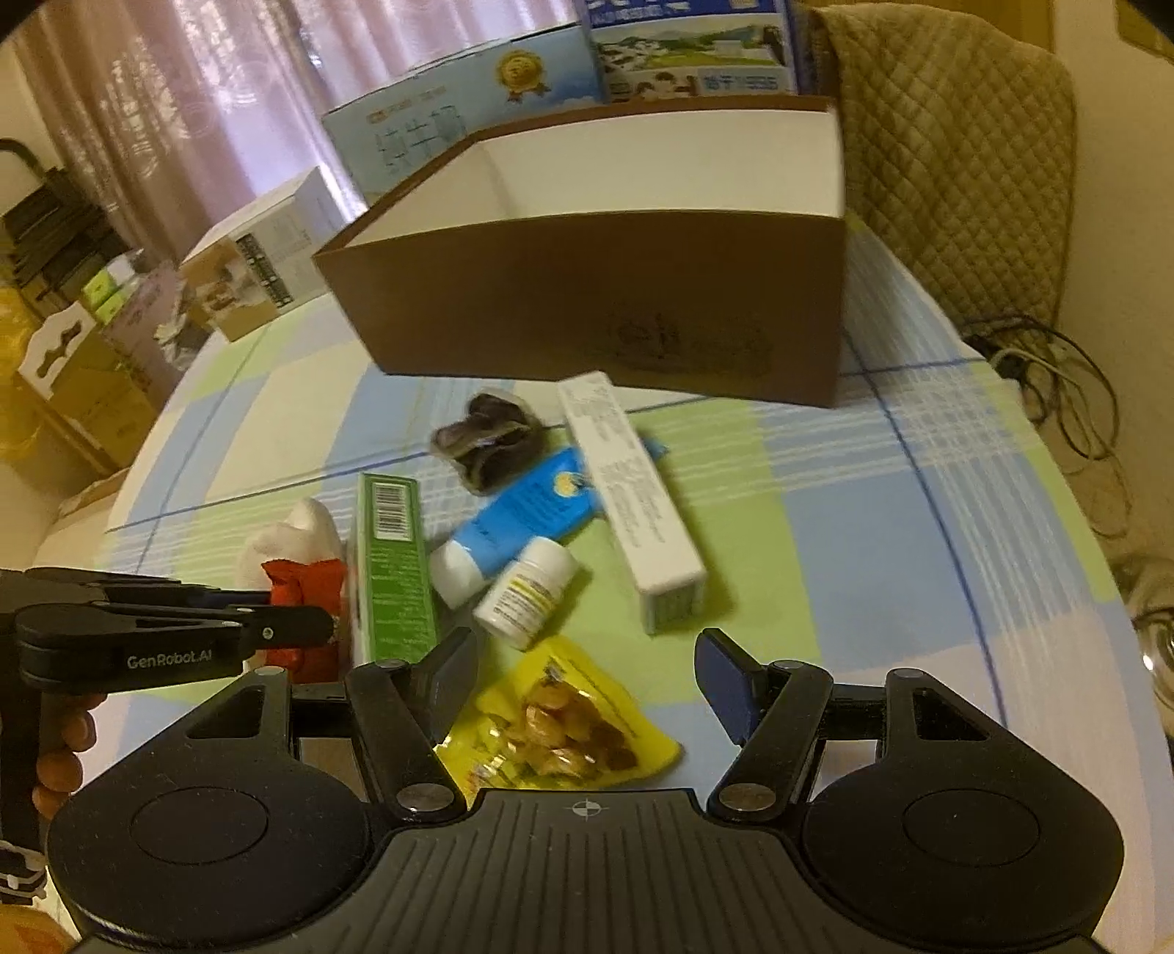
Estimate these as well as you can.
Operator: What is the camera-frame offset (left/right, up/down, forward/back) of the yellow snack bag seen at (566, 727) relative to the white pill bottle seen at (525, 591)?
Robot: 19 millimetres right, 50 millimetres down, 33 millimetres back.
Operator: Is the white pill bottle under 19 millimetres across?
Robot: No.
